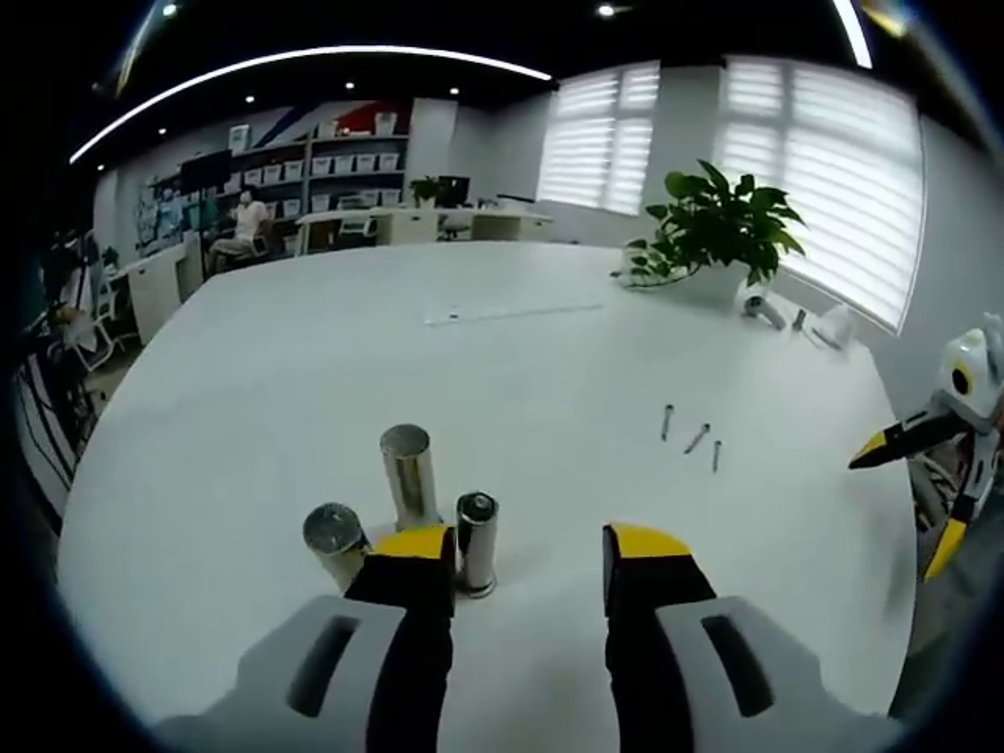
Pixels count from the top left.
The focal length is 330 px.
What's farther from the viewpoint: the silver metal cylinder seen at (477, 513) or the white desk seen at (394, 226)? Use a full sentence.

Given the silver metal cylinder seen at (477, 513) and the white desk seen at (394, 226), the farther one from the lens is the white desk.

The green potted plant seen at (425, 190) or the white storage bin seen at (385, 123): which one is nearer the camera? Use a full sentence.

Between the green potted plant seen at (425, 190) and the white storage bin seen at (385, 123), the one that comes first in depth is the green potted plant.

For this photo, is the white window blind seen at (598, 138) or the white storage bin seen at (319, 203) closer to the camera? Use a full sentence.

Comparing how far the white window blind seen at (598, 138) and the white storage bin seen at (319, 203) are from the camera, the nearer is the white window blind.

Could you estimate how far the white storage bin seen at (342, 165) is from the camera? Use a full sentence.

From where the picture was taken, the white storage bin seen at (342, 165) is about 3278 millimetres away.

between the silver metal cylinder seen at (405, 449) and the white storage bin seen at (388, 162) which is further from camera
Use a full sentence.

From the camera's viewpoint, the farther of the silver metal cylinder seen at (405, 449) and the white storage bin seen at (388, 162) is the white storage bin.

